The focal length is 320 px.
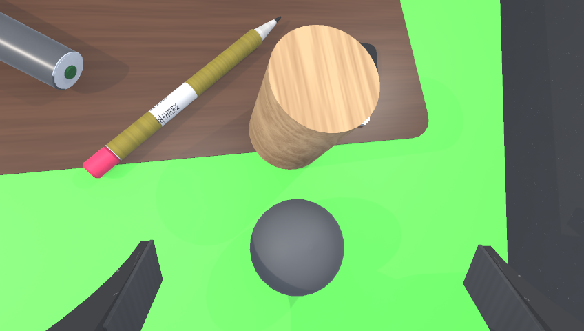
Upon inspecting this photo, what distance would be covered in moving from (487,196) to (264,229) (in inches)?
5.62

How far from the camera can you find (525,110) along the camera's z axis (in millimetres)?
525

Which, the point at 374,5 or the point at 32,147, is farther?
the point at 374,5

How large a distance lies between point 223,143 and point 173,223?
0.146 feet

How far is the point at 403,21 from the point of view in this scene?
0.673 feet

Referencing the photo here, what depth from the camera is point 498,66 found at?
21.7 centimetres

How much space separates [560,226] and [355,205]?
0.426 metres

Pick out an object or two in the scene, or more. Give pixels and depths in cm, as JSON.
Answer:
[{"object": "ball", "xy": [297, 247], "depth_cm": 11.9}, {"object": "pen", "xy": [175, 102], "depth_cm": 15.0}, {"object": "cylinder", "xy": [312, 96], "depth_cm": 11.1}]

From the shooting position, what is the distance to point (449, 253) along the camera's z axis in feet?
0.581

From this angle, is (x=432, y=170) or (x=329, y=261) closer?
(x=329, y=261)

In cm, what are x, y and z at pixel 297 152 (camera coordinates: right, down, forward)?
(0.2, -0.6, 13.4)

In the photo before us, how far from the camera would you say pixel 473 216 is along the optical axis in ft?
0.611

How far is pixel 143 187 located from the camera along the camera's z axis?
5.81 inches

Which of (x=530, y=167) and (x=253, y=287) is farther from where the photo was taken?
(x=530, y=167)

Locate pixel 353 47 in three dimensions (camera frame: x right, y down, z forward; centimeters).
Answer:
(2.3, -4.3, 12.0)

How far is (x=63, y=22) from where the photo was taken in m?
0.155

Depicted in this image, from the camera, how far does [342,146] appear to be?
0.578 ft

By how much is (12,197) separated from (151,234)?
5.7cm
